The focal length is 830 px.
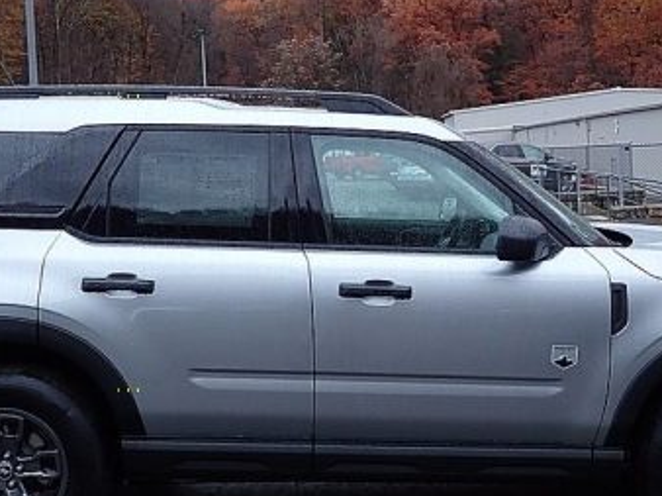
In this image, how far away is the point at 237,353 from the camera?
11.4ft

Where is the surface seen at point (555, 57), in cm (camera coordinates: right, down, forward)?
(1864, -1577, 6718)

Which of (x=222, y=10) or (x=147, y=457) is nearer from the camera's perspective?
(x=147, y=457)

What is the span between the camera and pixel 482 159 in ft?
11.8

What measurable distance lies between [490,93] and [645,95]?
2893 centimetres

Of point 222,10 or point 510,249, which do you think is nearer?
point 510,249

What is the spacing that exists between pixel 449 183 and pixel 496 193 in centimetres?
21

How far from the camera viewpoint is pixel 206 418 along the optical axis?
139 inches

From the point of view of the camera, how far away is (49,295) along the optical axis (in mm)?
3470

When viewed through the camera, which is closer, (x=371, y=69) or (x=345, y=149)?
(x=345, y=149)

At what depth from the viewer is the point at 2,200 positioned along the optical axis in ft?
11.9

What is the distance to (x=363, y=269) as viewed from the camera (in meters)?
3.44

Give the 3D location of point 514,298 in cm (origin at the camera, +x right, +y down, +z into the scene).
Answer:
(75, 20, 339)

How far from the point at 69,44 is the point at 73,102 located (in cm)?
5012

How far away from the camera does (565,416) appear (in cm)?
344

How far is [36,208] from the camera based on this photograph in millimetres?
3614

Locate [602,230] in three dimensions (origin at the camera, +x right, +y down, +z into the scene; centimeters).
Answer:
(140, -9, 423)

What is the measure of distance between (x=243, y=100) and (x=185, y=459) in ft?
5.40

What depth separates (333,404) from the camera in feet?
11.4

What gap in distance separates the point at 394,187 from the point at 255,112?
714mm

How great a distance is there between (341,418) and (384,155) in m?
1.14
